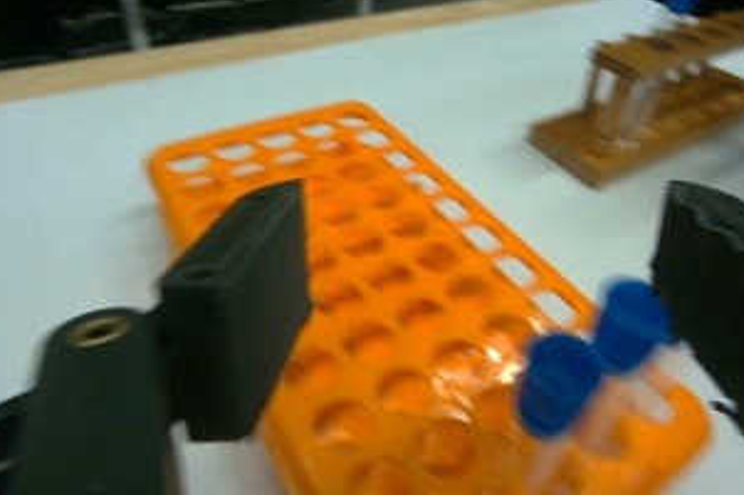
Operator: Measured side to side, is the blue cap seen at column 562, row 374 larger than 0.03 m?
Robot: no
